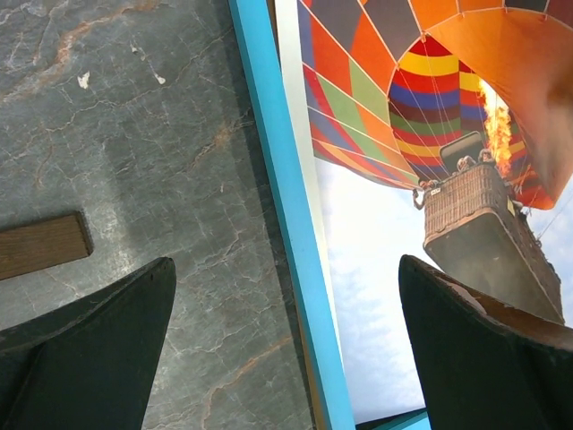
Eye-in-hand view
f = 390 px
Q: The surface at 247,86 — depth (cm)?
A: The distance from the camera to the surface at 247,86 is 28.5 cm.
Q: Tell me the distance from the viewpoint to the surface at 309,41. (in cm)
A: Judging by eye, the surface at 309,41 is 28.5 cm from the camera.
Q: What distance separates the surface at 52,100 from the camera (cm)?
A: The depth of the surface at 52,100 is 24.8 cm.
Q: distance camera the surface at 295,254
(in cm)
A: The surface at 295,254 is at a depth of 28.2 cm.
